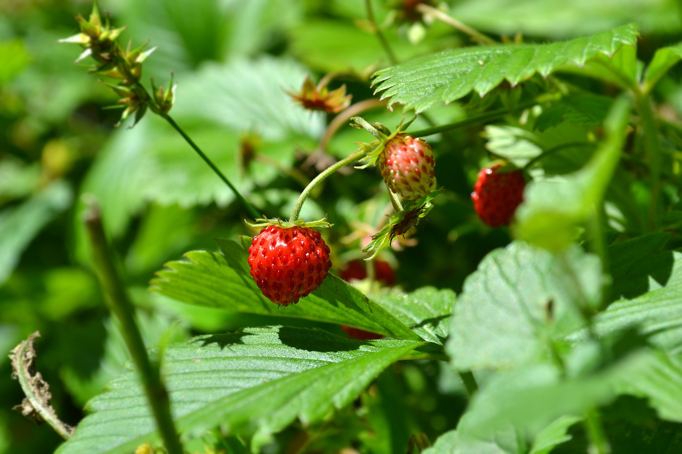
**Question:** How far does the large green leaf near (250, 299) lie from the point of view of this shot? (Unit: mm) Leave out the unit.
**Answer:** 159

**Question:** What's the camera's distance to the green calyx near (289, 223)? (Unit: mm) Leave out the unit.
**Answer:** 149

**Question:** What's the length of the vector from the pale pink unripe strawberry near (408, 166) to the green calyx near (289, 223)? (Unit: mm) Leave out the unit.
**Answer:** 20

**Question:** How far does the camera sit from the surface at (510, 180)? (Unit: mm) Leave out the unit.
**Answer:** 166

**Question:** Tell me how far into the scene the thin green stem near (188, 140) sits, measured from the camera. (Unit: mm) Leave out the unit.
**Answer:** 160

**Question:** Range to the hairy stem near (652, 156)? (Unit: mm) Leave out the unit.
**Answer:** 164

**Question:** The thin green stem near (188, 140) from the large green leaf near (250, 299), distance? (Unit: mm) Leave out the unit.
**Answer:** 27

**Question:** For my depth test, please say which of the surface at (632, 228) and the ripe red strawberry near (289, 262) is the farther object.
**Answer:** surface at (632, 228)

